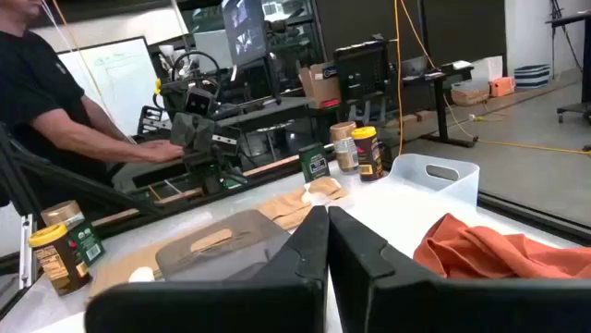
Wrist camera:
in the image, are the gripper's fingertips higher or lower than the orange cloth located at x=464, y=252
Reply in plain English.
In the image, the gripper's fingertips appear higher than the orange cloth located at x=464, y=252.
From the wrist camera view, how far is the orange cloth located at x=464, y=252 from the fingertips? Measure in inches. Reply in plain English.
Around 8.5 in to the orange cloth.
